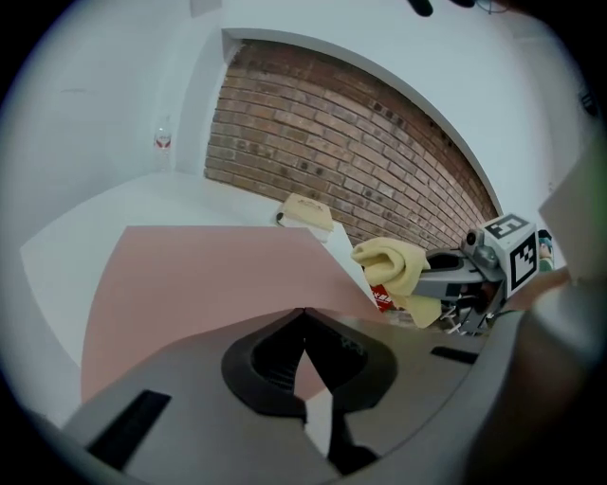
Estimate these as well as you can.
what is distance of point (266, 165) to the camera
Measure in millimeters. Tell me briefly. The distance from the camera to point (266, 165) is 644 millimeters.
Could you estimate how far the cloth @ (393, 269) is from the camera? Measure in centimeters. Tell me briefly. The range from the camera to the cloth @ (393, 269) is 14.8 centimeters.
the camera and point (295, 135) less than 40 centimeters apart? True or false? False.
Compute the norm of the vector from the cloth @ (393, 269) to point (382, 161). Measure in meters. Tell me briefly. A straight line from the cloth @ (393, 269) to point (382, 161) would be 0.711 meters long.
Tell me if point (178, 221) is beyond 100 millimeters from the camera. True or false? True.
